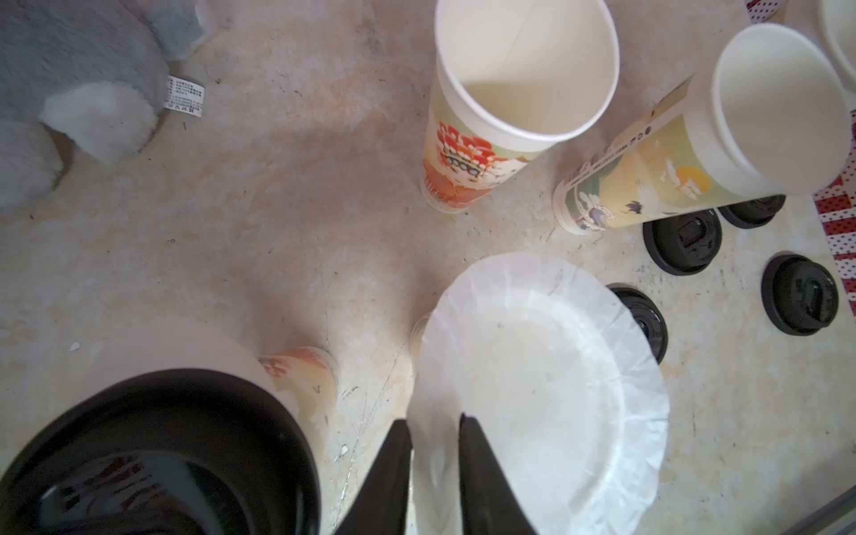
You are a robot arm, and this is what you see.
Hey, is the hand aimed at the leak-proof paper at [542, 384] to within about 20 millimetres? no
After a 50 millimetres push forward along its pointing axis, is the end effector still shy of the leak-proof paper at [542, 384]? no
